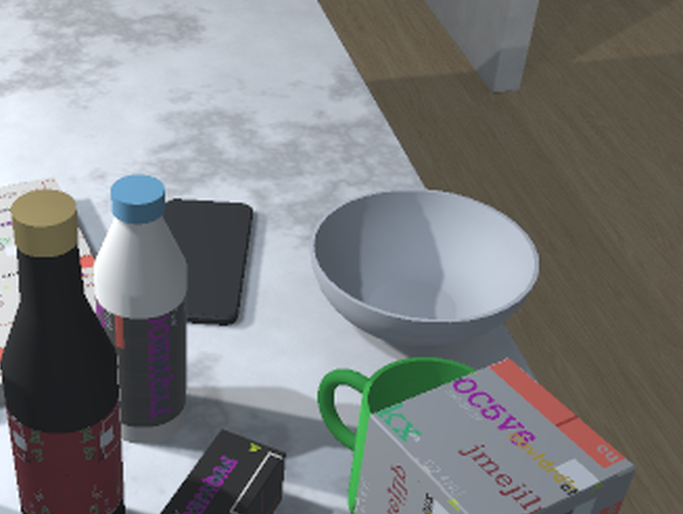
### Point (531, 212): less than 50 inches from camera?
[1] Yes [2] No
2

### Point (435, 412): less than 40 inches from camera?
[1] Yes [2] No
1

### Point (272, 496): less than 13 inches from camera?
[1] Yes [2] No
2

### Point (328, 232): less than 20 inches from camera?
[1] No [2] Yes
1

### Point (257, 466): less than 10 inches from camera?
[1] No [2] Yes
1

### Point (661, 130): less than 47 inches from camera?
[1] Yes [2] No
2

